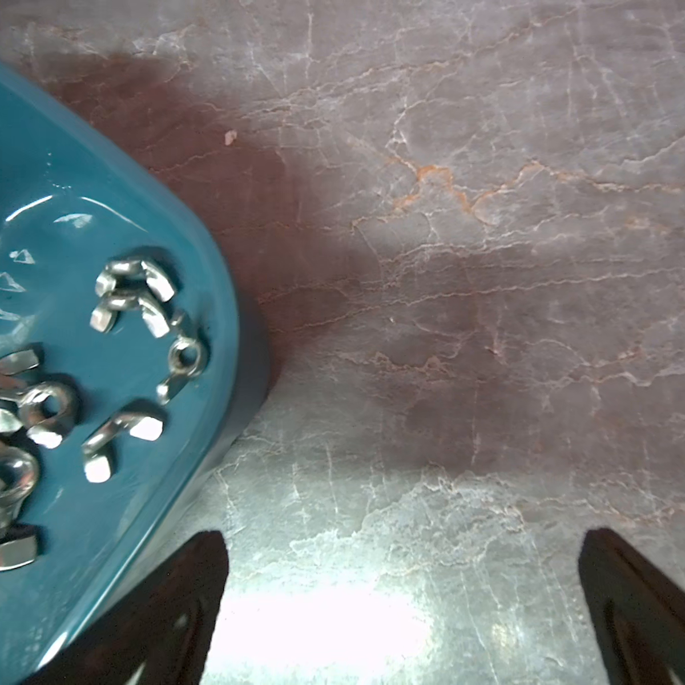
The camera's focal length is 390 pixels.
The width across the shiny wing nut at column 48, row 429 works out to 2.4 centimeters.
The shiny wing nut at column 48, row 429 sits 16.1 centimeters from the camera.
